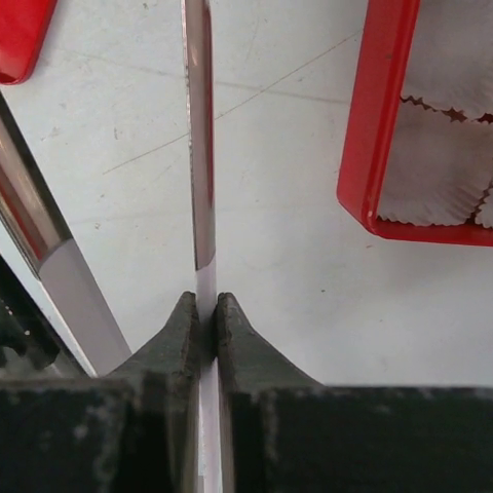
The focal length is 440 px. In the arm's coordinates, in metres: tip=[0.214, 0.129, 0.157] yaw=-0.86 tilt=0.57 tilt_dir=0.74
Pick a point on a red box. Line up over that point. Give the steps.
Red box: at (365, 154)
Where the gripper would land: (215, 202)
Error right in the picture ≈ 0.083 m
Error up in the picture ≈ 0.035 m
Picture right, in the arm's axes = (cos(yaw), sin(yaw)) = (cos(-0.86), sin(-0.86)) = (0.652, -0.758)
Picture up, in the arm's axes = (-sin(yaw), cos(yaw)) = (0.758, 0.652)
Move = error right × picture right + error up × picture up = 0.083 × (0.652, -0.758) + 0.035 × (0.758, 0.652) = (0.081, -0.040) m
Target = tip + move = (0.214, 0.129) + (0.081, -0.040) = (0.295, 0.089) m
Length of the move = √(0.081² + (-0.040)²) = 0.090 m
Lined up to begin with (within 0.02 m)? 0.090 ≥ 0.02, so no
